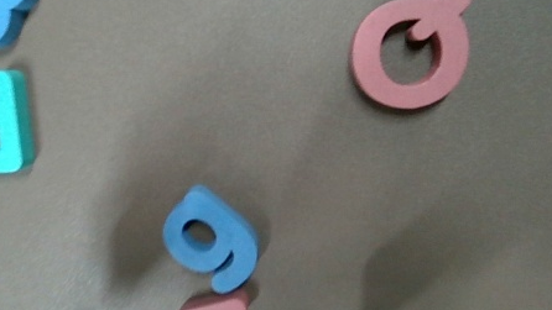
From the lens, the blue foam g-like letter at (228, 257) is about 159 millimeters away.
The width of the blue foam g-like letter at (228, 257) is 33 millimeters.
